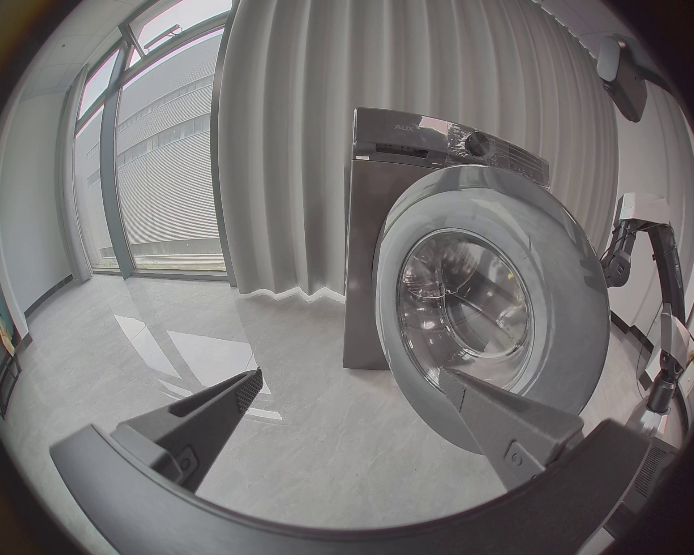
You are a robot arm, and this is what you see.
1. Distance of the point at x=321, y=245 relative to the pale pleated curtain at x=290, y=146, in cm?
53.9 cm
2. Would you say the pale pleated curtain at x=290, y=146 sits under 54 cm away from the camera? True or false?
false
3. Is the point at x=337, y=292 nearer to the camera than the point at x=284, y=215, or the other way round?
the point at x=284, y=215
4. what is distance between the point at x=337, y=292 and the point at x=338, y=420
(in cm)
71.3 cm
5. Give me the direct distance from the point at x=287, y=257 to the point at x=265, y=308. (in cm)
33.1 cm
